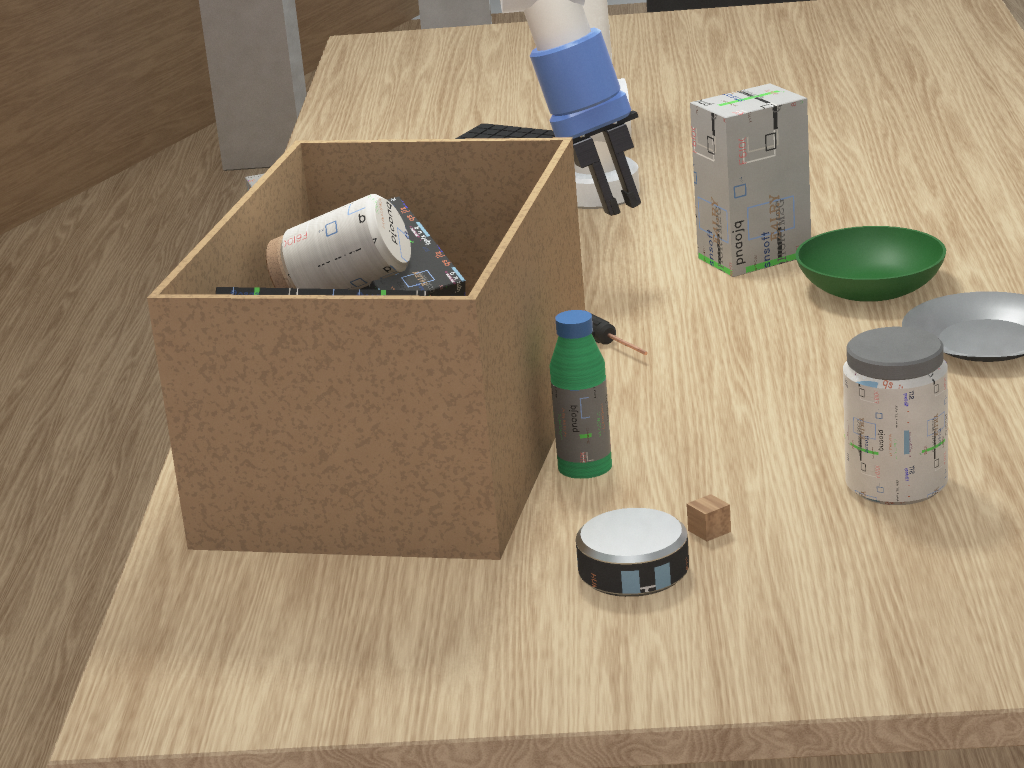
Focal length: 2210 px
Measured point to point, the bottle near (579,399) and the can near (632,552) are 0.20 m apart.
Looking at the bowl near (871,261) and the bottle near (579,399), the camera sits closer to the bottle.
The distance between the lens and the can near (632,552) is 1.65 m.
